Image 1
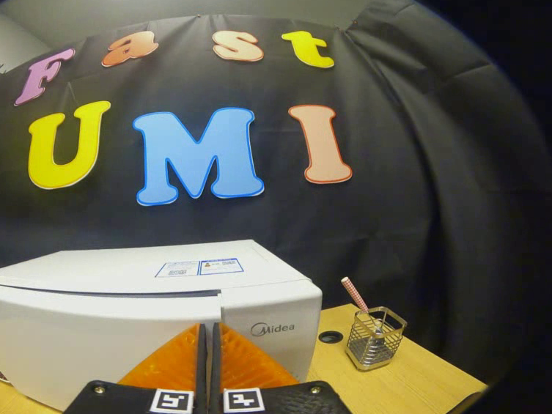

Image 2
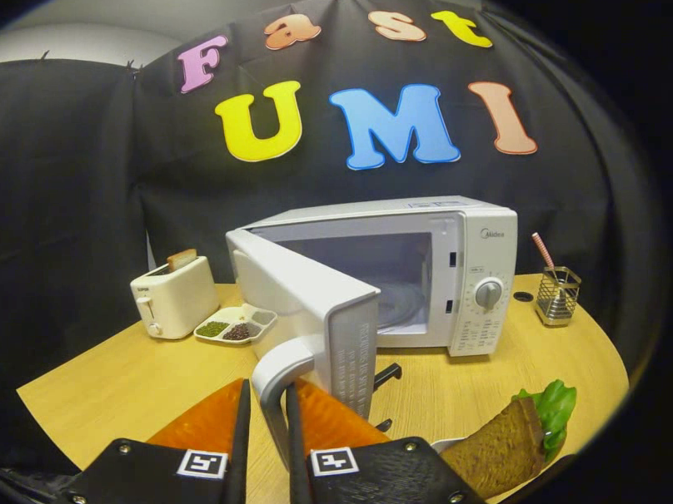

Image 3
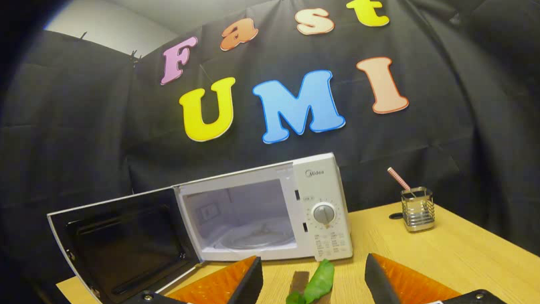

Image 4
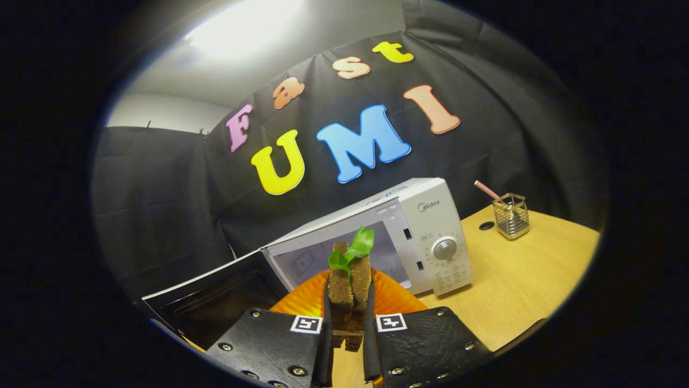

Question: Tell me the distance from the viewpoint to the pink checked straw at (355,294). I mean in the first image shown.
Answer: Maybe 365 millimetres.

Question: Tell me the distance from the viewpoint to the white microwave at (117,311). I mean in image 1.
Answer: It's 111 millimetres away.

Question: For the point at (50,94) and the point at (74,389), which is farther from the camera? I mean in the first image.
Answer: It would be the point at (50,94).

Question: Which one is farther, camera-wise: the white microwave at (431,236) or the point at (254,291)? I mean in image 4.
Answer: The point at (254,291) is the farther one.

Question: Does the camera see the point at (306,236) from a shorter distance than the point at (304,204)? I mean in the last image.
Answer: Yes.

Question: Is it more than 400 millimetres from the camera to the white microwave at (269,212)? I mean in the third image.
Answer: Yes.

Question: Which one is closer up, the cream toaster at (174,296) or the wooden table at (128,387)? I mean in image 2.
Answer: Looks like the wooden table.

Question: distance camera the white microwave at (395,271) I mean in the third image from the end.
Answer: The depth is 551 millimetres.

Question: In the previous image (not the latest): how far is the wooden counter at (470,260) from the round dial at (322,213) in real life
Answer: 286 millimetres

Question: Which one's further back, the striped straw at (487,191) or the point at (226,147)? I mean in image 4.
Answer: The point at (226,147) is deeper.

